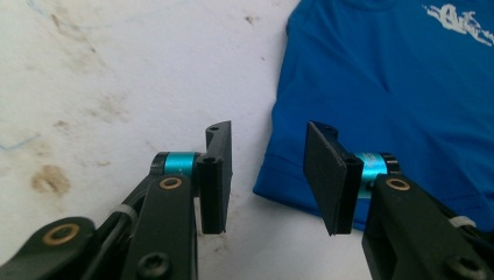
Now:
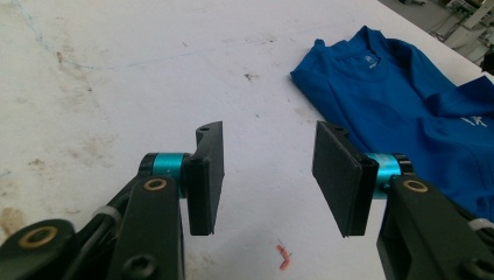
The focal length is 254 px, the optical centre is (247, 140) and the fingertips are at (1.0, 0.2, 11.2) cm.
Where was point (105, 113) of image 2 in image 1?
[113, 72]
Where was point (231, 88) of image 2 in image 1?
[232, 32]
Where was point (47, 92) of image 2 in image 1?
[52, 57]
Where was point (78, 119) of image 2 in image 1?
[89, 80]
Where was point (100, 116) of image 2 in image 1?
[109, 74]
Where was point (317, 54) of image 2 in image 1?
out of view
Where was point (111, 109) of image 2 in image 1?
[117, 66]
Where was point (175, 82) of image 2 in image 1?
[175, 33]
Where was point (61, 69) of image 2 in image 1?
[59, 32]
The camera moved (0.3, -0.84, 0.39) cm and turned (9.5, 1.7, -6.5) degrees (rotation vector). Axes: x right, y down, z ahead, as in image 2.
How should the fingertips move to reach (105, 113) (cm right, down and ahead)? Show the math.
In image 1: (113, 72)
Lens distortion: small, but there's too little parallax to triangulate reliably
Depth by eye ~ 14.1 cm
Right of the camera = (x - centre x) * depth / focal length = (105 - 247) * 14.1 / 254 = -7.9 cm
Down from the camera = (y - centre y) * depth / focal length = (113 - 140) * 14.1 / 254 = -1.5 cm
Offset = (right, down, depth) - fingertips = (-7.9, -1.5, 14.1) - (1.0, 0.2, 11.2) = (-8.9, -1.7, 2.9) cm
If I closed now, would that point be between the fingertips? no
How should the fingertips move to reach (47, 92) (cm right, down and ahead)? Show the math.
In image 1: (52, 57)
Lens distortion: small
Without the rotation = (52, 57) rotated by (-9.5, -1.7, 6.5) degrees = (57, 79)
Disparity in y = 79 - 92 = -13 px
Pixels from centre = 79 - 140 = -61 px
Depth = (focal length * move down - pixels from centre * move ahead) / disparity = (254 * (-0.84) - (-61) * 0.39) / (-13) = (-213.36 - (-23.79)) / (-13) = -189.57 / (-13) = 14.6 cm
Right of the camera ~ -11.7 cm
Down from the camera ~ -2.7 cm
Offset = (right, down, depth) - fingertips = (-11.7, -2.7, 14.6) - (1.0, 0.2, 11.2) = (-12.7, -2.9, 3.4) cm
If I closed now, would that point be between the fingertips? no
